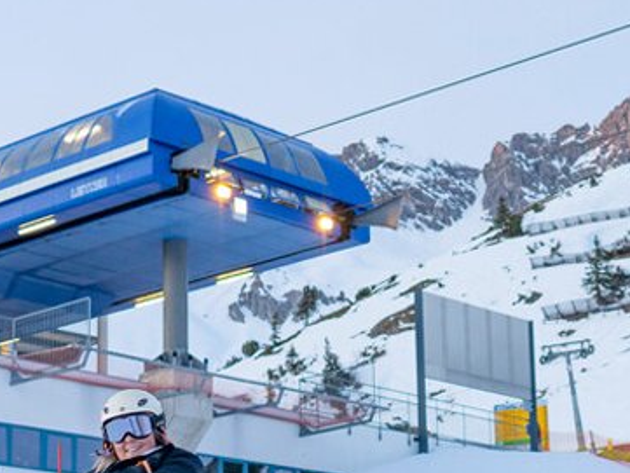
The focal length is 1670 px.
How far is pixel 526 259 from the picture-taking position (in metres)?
80.5

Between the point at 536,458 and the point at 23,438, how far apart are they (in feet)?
29.6

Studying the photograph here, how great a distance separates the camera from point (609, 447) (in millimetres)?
34345

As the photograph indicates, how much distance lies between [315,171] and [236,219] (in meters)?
1.75

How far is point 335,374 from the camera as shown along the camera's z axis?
5979cm

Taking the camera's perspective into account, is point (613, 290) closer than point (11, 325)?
No

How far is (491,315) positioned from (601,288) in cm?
3671

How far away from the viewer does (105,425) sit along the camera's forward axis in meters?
8.46

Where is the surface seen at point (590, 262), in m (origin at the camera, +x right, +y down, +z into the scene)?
(11.97, 1.15, 73.41)

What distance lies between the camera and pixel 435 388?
61116 mm

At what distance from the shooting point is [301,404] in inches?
1214

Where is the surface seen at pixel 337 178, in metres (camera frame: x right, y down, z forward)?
(0.39, -1.01, 29.59)

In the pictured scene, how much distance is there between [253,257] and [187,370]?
4066mm

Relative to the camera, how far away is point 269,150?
91.3 feet

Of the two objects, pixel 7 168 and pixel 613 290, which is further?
pixel 613 290

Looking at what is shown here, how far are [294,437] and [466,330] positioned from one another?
4.53 metres

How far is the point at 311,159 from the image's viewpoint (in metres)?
29.1

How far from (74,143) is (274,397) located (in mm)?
6011

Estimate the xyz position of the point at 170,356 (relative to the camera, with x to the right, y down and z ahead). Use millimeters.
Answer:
(-2451, 2034, 28161)

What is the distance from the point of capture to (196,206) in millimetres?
27431

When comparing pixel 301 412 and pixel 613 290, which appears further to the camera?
pixel 613 290
